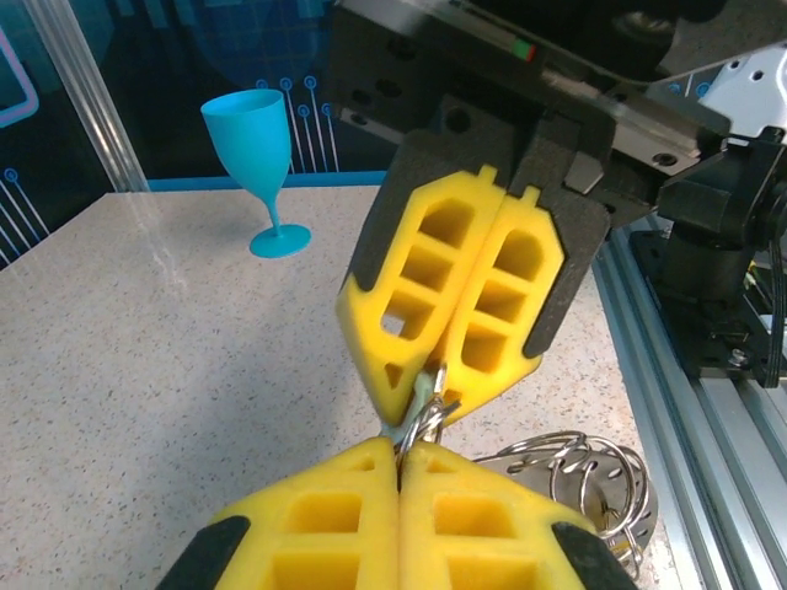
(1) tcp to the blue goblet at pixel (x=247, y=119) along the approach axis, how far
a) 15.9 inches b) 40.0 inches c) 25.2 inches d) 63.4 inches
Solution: a)
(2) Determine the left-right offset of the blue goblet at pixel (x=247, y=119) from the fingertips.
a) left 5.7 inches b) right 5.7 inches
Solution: a)
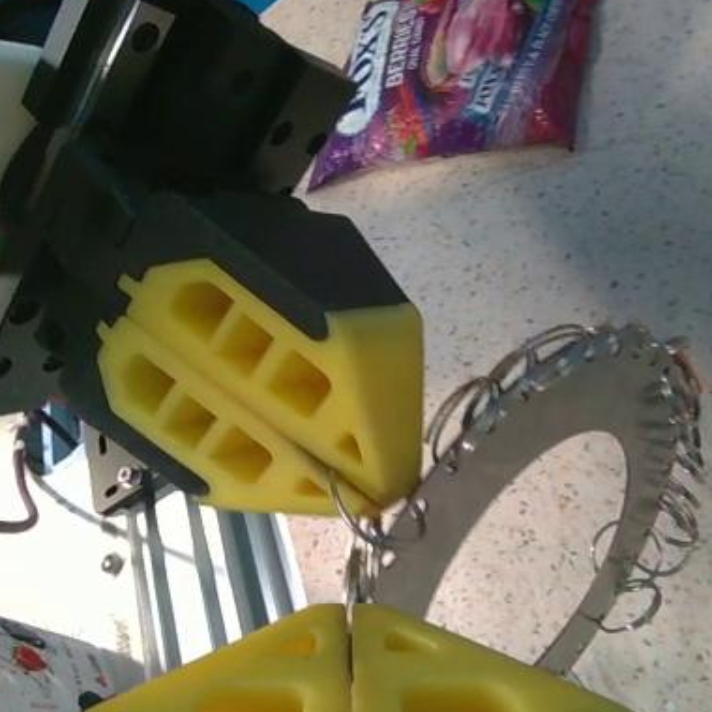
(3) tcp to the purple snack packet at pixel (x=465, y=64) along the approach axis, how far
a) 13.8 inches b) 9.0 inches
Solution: a)
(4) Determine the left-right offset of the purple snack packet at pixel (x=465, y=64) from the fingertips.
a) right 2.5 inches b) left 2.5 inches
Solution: a)
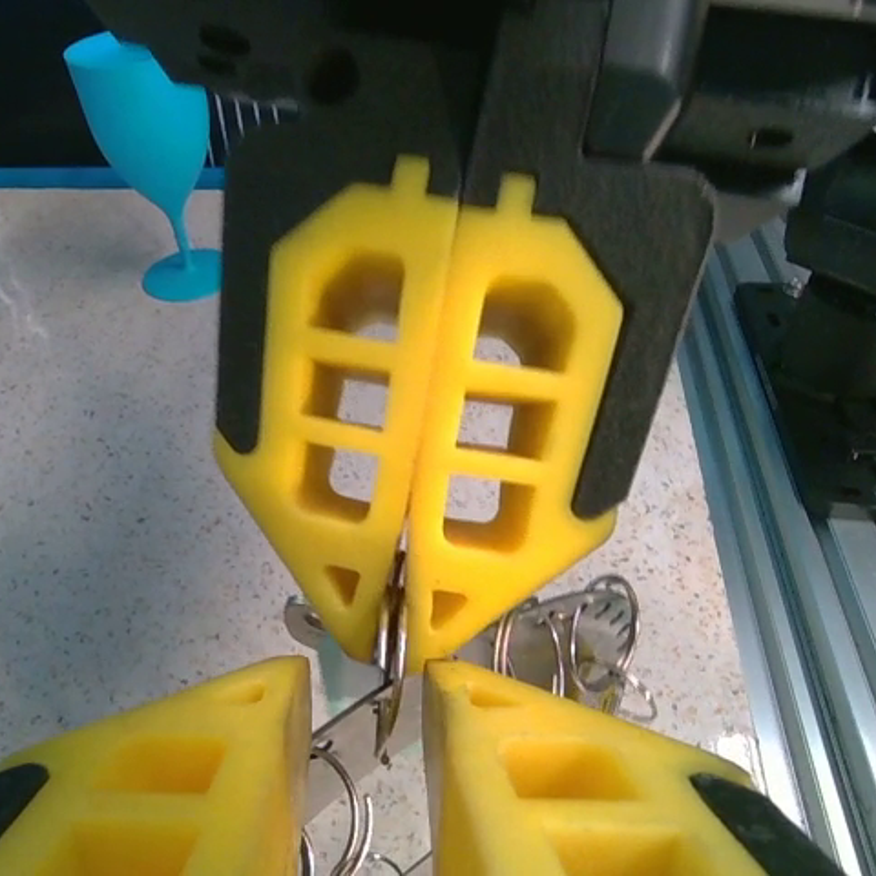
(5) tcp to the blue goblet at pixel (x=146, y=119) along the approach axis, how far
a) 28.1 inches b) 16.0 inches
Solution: b)
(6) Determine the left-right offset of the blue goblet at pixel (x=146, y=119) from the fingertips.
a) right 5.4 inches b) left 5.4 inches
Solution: b)
